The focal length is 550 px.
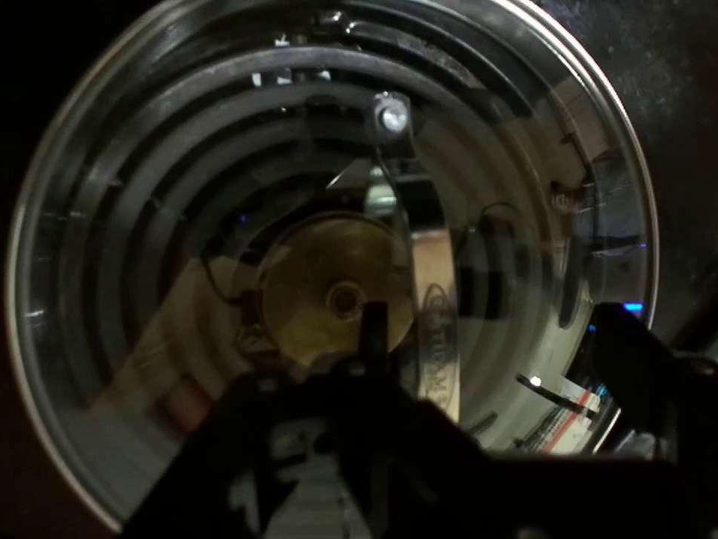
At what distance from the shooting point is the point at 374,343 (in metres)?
0.135

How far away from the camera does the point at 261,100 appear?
0.633 ft

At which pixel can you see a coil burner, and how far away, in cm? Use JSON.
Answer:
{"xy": [303, 284], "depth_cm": 20.4}

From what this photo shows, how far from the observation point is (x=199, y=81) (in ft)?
0.609

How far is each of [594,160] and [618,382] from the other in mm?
106

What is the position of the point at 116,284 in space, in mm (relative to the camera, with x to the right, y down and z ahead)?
(-83, 5, 195)

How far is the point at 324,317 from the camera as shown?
0.206m

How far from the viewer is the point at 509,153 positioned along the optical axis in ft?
0.711

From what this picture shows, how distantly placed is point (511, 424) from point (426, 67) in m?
0.157

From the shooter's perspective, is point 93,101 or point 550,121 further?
point 550,121

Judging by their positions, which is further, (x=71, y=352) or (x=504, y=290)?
(x=504, y=290)

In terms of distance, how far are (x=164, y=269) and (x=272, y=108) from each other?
6.8 cm

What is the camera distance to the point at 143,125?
0.185 metres

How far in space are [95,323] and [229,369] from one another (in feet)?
0.158

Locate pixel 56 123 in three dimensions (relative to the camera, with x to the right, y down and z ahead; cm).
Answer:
(-9.2, -4.5, 17.4)

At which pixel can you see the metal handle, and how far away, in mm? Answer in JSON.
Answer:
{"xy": [434, 299], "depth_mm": 139}

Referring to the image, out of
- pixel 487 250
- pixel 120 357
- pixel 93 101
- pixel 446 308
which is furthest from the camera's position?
pixel 487 250

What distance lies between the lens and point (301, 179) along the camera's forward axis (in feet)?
0.662

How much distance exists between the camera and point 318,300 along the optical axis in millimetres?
205
